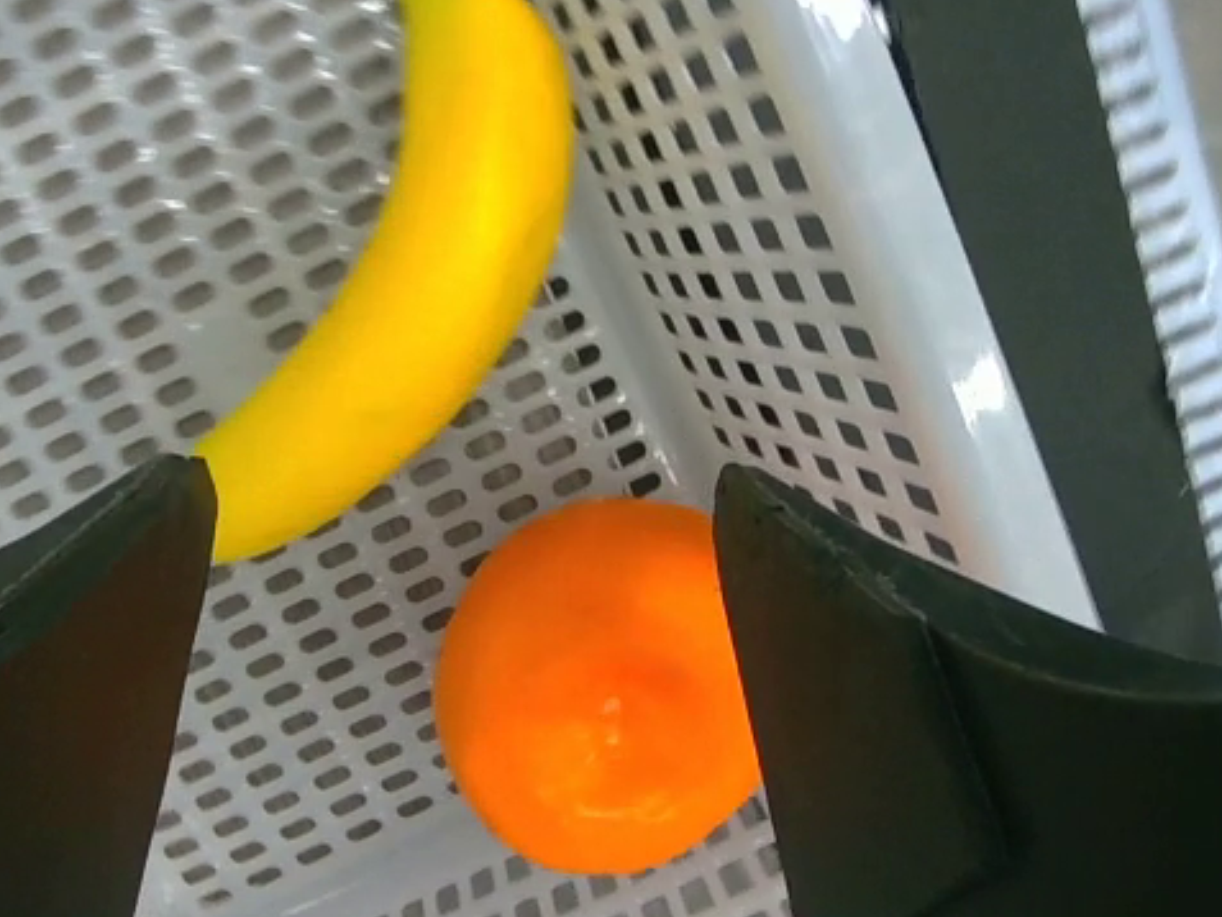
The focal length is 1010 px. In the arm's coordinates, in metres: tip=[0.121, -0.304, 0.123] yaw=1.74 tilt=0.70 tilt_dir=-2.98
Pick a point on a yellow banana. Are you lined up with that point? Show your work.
Yellow banana: at (439, 290)
Going straight down, the gripper lands at: (460, 408)
Error right in the image: about -0.004 m
Error up in the image: about 0.023 m
Image right, in the arm's axes = (cos(yaw), sin(yaw)) = (cos(1.74), sin(1.74)) = (-0.168, 0.986)
Image up, in the arm's axes = (-sin(yaw), cos(yaw)) = (-0.986, -0.168)
Move = error right * image right + error up * image up = -0.004 * (-0.168, 0.986) + 0.023 * (-0.986, -0.168) = (-0.022, -0.008) m
New position = tip + move = (0.121, -0.304) + (-0.022, -0.008) = (0.099, -0.312) m
Distance to move = sqrt((-0.022)^2 + (-0.008)^2) = 0.023 m
Lined up (within 0.02 m)? 0.023 >= 0.02, so no
